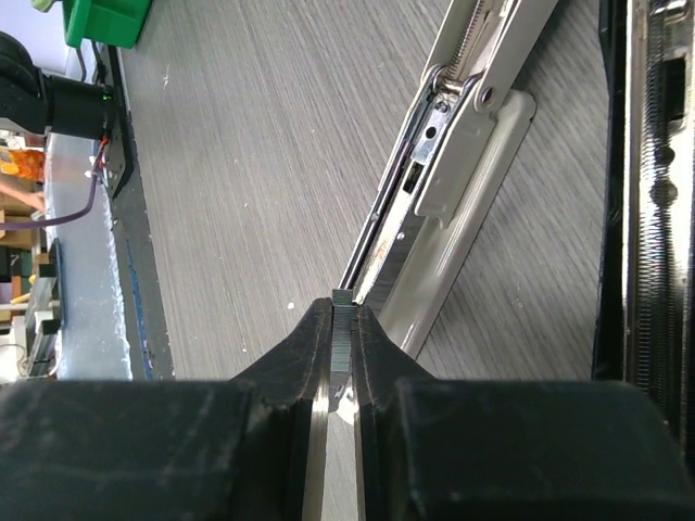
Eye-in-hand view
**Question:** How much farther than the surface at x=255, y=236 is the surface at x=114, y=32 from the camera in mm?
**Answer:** 159 millimetres

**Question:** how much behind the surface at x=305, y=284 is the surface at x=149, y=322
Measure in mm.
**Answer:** 188 millimetres

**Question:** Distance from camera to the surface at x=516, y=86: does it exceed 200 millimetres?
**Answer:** No

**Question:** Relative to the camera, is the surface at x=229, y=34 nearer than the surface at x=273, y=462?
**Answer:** No

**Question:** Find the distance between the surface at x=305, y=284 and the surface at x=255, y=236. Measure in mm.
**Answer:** 60 millimetres

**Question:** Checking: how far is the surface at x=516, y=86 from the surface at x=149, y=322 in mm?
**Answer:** 393 millimetres

